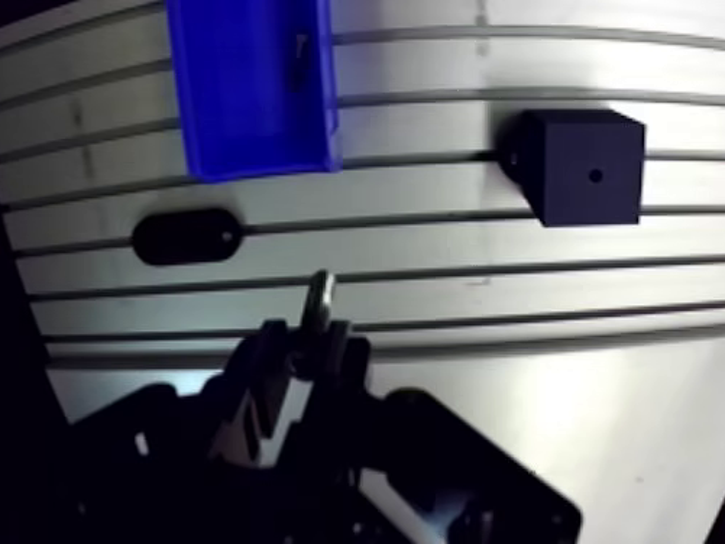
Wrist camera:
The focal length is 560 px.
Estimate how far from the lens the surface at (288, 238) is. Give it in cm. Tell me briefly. The surface at (288, 238) appears at a camera distance of 46.6 centimetres.
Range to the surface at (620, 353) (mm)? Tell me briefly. From the lens, the surface at (620, 353) is about 480 millimetres away.
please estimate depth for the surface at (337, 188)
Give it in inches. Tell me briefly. The surface at (337, 188) is at a depth of 17.6 inches.
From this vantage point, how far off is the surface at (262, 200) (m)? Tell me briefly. Looking through the camera, the surface at (262, 200) is about 0.455 metres away.
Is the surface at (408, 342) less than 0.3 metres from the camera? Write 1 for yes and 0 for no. 0
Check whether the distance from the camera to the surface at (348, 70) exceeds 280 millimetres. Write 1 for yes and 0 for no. 1
